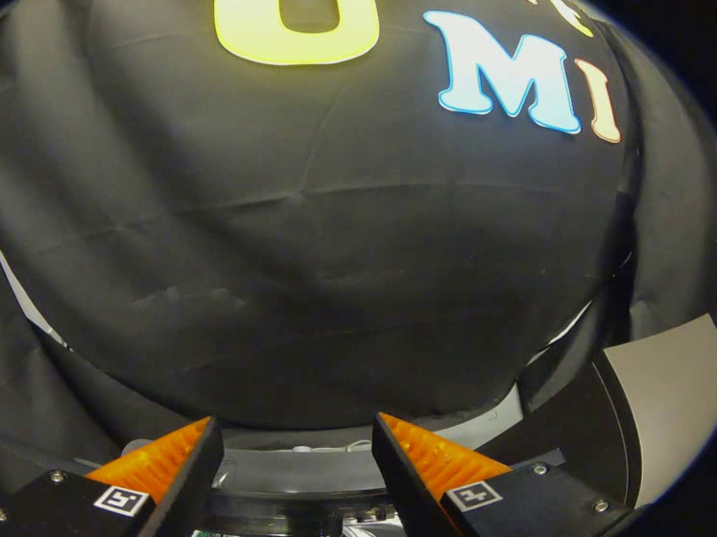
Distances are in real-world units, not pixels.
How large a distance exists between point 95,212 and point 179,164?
0.175 meters

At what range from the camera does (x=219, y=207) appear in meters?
0.496

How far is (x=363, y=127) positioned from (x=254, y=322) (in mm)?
505

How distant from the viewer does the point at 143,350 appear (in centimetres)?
55.1

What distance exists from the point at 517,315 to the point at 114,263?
1.022 metres

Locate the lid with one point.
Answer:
(293, 484)

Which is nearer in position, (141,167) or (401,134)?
(141,167)

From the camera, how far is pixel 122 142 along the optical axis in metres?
0.358

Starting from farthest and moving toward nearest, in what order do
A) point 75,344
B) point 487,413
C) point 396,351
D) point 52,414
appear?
1. point 487,413
2. point 396,351
3. point 75,344
4. point 52,414

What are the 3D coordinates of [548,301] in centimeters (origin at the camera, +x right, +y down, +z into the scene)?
(60.4, 9.9, 85.4)

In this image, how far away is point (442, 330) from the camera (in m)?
0.816

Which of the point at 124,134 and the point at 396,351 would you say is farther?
the point at 396,351

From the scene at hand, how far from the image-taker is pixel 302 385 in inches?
31.54

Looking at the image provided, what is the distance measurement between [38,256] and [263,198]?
1.432 feet

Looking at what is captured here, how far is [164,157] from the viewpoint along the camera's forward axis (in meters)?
0.411

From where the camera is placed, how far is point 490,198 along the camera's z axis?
0.639m

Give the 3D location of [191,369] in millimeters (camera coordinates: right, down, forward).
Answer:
(-396, 278, 641)

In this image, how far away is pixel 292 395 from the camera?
810 millimetres
